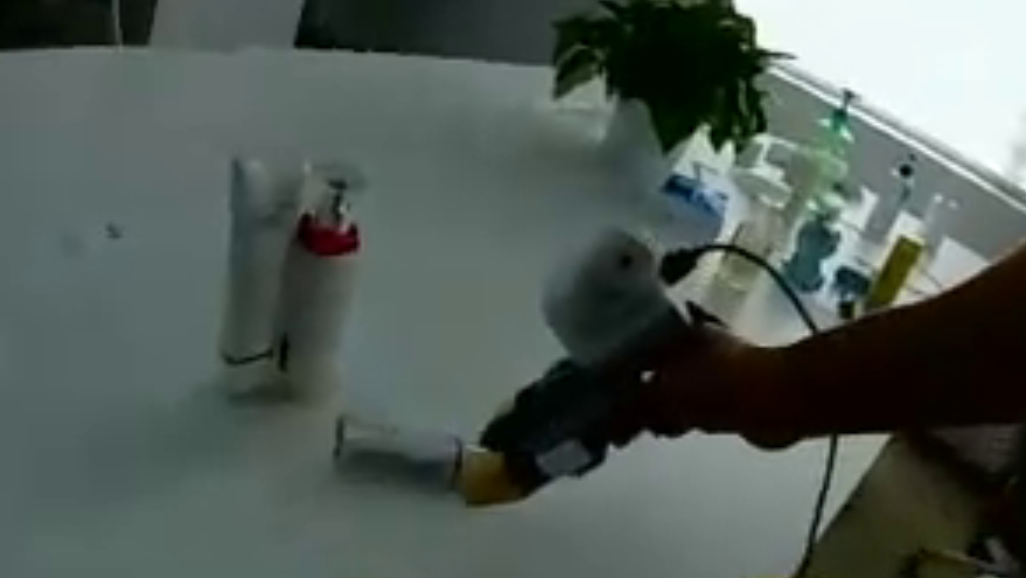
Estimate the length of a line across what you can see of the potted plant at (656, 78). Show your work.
True span ≈ 28.4 cm
Edge pixels: (609, 119), (738, 11)
Span in the image = √((738 − 609)² + (119 − 11)²) = 168 px
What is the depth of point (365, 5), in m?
3.518
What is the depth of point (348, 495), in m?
0.442
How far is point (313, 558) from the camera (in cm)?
38.8
